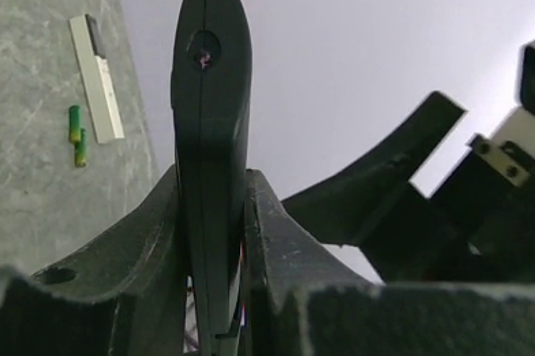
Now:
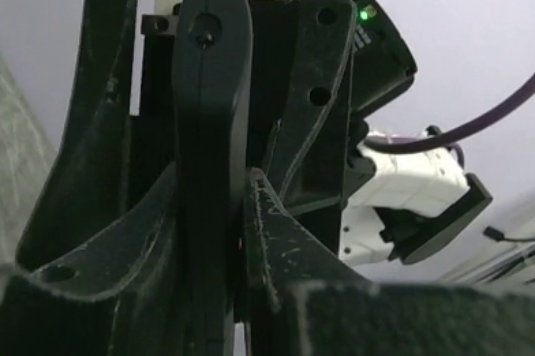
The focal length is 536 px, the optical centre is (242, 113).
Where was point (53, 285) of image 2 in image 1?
on the gripper
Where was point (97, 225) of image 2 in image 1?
moved
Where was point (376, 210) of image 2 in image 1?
hidden
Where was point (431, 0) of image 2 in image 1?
out of view
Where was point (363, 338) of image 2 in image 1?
on the gripper
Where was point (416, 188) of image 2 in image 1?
hidden
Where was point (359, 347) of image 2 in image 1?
on the gripper
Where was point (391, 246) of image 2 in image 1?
out of view
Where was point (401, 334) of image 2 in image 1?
on the gripper
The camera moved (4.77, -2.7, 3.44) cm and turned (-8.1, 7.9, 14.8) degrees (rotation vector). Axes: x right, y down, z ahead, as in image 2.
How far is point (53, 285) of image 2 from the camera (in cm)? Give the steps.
Same point in image 1: it moves with the camera, so can't triangulate
Depth ≈ 7.1 cm
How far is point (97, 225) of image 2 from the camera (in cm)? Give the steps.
Same point in image 1: it moved, so can't triangulate
Depth ≈ 17.3 cm
